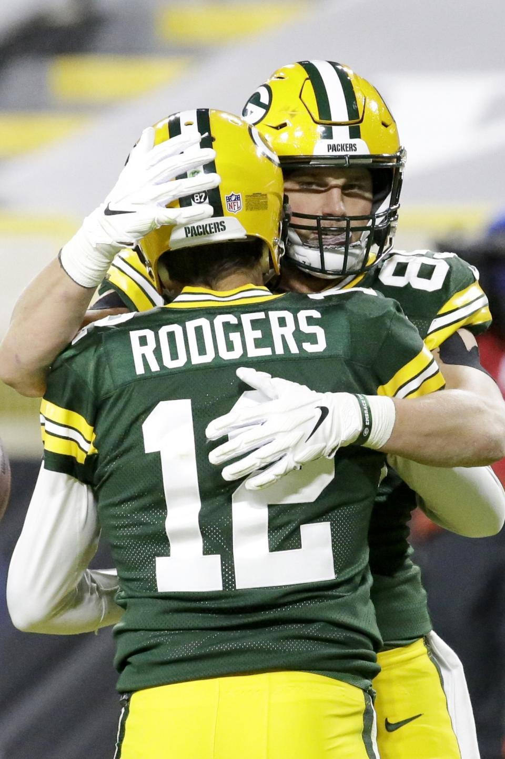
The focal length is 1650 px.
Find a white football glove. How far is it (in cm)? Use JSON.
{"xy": [292, 428], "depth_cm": 230.5}
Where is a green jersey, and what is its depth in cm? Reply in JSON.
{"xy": [205, 522], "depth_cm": 236.6}
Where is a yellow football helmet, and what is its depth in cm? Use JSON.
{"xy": [326, 139], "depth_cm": 287.1}
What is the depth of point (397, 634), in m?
2.85
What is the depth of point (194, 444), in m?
2.37
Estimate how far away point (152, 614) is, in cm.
238.1
